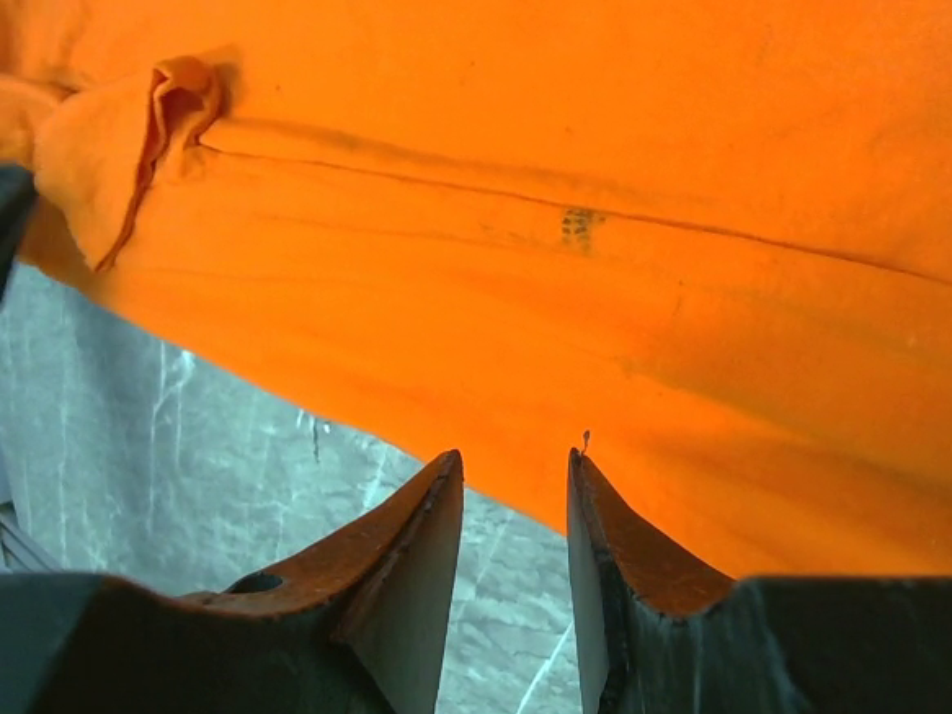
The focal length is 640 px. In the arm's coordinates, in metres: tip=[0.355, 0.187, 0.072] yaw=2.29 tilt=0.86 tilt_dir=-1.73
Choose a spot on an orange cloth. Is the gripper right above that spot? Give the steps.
Orange cloth: at (724, 237)
Where the gripper would land: (626, 415)
Error right in the picture: about 0.027 m
Error up in the picture: about 0.052 m
Picture right, in the arm's axes = (cos(yaw), sin(yaw)) = (cos(2.29), sin(2.29)) = (-0.659, 0.752)
Picture up, in the arm's axes = (-sin(yaw), cos(yaw)) = (-0.752, -0.659)
Move = error right * picture right + error up * picture up = 0.027 * (-0.659, 0.752) + 0.052 * (-0.752, -0.659) = (-0.057, -0.014) m
Goal = tip + move = (0.355, 0.187) + (-0.057, -0.014) = (0.298, 0.173) m
Length of the move = sqrt((-0.057)^2 + (-0.014)^2) = 0.059 m
Lined up (within 0.02 m)? 0.059 >= 0.02, so no
